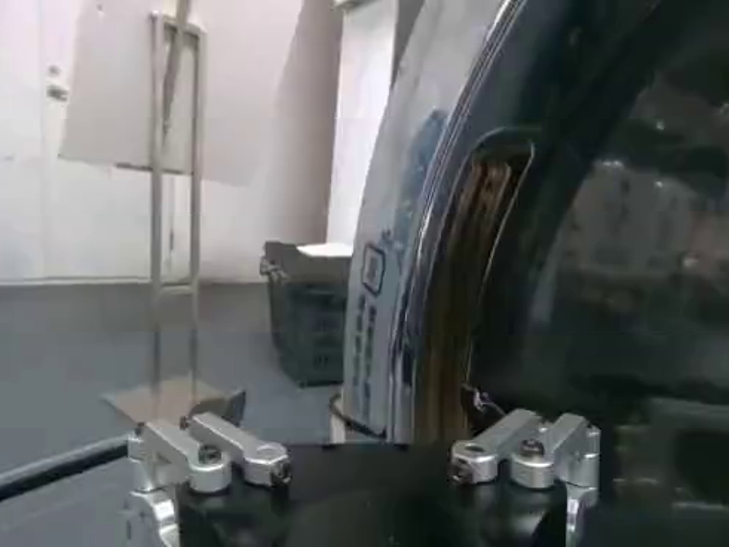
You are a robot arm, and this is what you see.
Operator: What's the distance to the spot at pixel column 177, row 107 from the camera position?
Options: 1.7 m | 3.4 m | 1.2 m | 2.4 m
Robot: 1.2 m
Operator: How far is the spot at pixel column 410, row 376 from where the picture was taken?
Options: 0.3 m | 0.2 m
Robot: 0.2 m
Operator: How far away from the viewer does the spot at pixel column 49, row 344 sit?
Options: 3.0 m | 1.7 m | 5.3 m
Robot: 1.7 m
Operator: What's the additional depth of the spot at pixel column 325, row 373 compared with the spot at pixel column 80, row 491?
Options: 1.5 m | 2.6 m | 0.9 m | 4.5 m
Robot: 0.9 m
